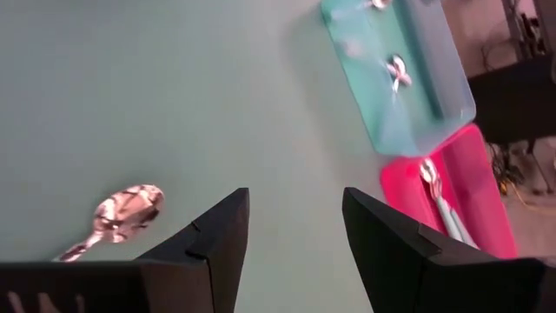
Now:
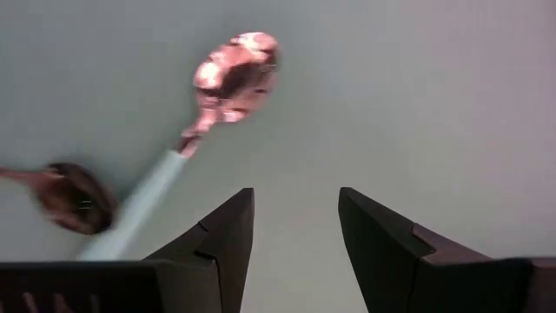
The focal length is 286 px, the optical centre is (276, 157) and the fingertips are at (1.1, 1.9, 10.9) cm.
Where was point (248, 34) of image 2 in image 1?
[142, 185]
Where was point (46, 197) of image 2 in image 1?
out of view
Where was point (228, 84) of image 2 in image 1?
[118, 218]
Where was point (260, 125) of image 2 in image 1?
[136, 248]
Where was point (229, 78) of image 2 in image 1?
[121, 214]
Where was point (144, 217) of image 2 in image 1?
out of view
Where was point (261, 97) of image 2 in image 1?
[139, 230]
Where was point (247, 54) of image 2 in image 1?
[139, 198]
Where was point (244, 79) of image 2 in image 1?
[133, 214]
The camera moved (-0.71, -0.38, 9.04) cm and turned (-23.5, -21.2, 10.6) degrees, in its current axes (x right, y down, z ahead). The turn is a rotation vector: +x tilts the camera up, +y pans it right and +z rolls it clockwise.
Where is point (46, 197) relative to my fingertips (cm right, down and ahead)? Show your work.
In image 1: out of view, so can't triangulate
Estimated depth ≈ 16.6 cm
Right of the camera ≈ -13.6 cm
Down from the camera ≈ 2.4 cm
From the fingertips = (right, down, depth) - fingertips = (-13.6, 2.4, 16.6) - (1.1, 1.9, 10.9) = (-14.7, 0.5, 5.7) cm
Between the fingers? no
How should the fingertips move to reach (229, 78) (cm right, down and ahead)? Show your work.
In image 1: (121, 214)
Lens distortion: small, but there's too little parallax to triangulate reliably
Estimated depth ≈ 16.0 cm
Right of the camera = (x - centre x) · depth / focal length = (229 - 276) · 16.0 / 286 = -2.6 cm
Down from the camera = (y - centre y) · depth / focal length = (78 - 157) · 16.0 / 286 = -4.4 cm
From the fingertips = (right, down, depth) - fingertips = (-2.6, -4.4, 16.0) - (1.1, 1.9, 10.9) = (-3.7, -6.3, 5.1) cm
Between the fingers? no
